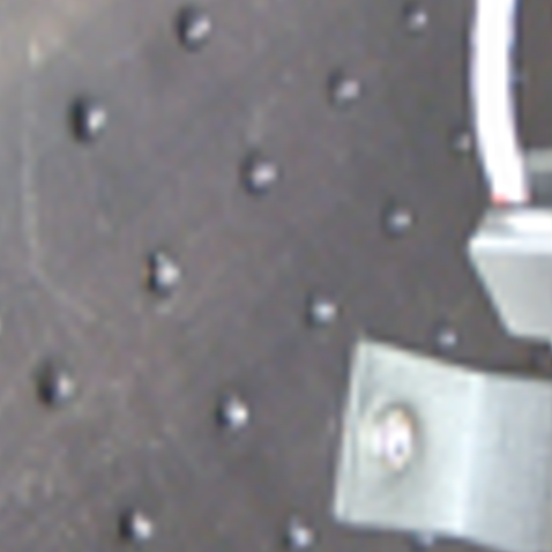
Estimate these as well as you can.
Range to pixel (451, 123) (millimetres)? approx. 177 mm
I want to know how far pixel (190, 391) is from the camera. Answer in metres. approx. 0.144 m
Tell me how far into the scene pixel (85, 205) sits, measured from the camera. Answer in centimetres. approx. 13.3 cm
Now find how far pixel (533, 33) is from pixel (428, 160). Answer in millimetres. approx. 47 mm
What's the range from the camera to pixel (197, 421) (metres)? approx. 0.145 m
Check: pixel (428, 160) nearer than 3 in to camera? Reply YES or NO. NO
